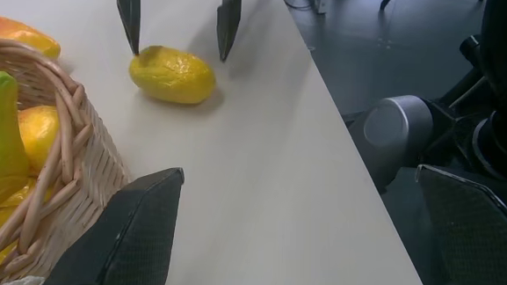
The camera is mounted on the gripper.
I'd like to know the width of the lemon @ 170,75. I need it in cm. A rough figure will do. Don't use digits.
four centimetres

what length is the lemon @ 170,75
I need it in cm. A rough figure will do. Don't use digits.
eight centimetres

